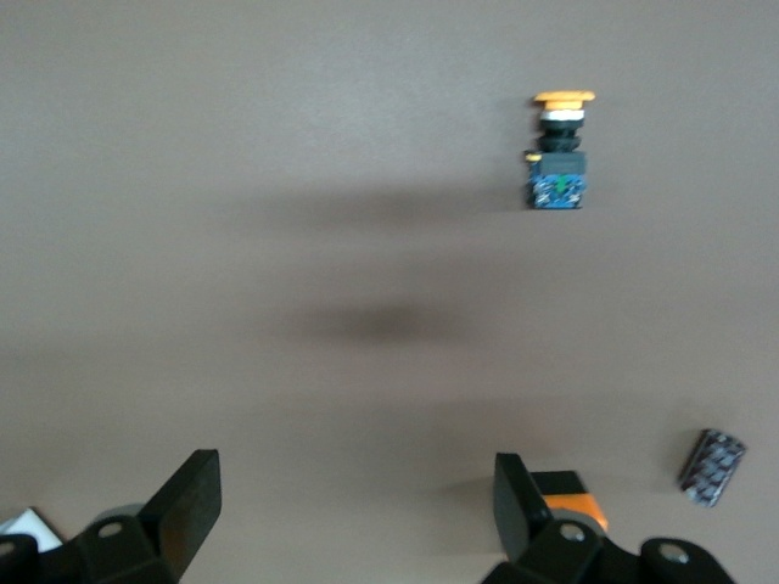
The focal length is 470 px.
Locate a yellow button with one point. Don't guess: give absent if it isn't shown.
560,149
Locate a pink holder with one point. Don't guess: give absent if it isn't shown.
absent
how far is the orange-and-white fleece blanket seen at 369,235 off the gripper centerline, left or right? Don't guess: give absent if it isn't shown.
absent
